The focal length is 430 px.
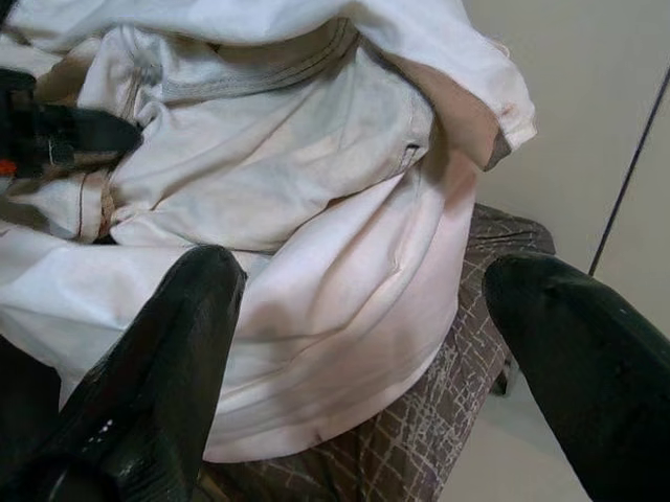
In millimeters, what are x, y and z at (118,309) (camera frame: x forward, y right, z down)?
(208, -105, 31)

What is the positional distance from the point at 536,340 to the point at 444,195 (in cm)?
22.7

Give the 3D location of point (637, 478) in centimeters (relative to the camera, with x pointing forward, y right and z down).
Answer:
(6.4, 4.6, 3.5)

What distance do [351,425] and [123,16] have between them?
0.388 m

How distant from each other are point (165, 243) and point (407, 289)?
164 mm

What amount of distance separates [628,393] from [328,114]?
0.246 m

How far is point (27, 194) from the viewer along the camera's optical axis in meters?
0.284

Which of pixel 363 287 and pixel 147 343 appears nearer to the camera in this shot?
pixel 147 343

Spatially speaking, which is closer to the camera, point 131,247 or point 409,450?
point 131,247

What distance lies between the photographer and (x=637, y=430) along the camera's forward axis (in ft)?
0.205

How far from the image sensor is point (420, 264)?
11.64 inches

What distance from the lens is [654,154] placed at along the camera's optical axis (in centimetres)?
38.3

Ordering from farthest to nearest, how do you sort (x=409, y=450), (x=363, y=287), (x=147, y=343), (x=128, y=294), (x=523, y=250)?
(x=523, y=250) → (x=409, y=450) → (x=363, y=287) → (x=128, y=294) → (x=147, y=343)

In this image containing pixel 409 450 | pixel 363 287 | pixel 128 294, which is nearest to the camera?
pixel 128 294

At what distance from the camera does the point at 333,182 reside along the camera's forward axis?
24.2 centimetres

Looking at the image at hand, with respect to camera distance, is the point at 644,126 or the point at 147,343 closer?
the point at 147,343

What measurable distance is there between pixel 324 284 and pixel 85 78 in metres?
0.272

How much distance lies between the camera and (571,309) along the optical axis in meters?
0.074

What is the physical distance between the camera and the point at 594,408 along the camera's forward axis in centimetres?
7.0

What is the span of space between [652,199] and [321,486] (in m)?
0.411

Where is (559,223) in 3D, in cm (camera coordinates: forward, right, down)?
(49.0, 26.7, -2.7)

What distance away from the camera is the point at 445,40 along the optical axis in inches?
8.89

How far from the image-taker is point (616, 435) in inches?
2.62
